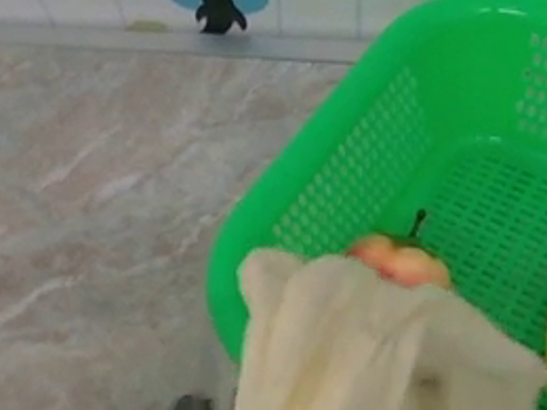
the spot at pixel [110, 83]–the spot at pixel [394, 181] distance (cm):
23.7
front-most of the spot at pixel [110, 83], the spot at pixel [459, 93]:
spot at pixel [459, 93]
depth reading for the spot at pixel [362, 148] (cm):
45.5
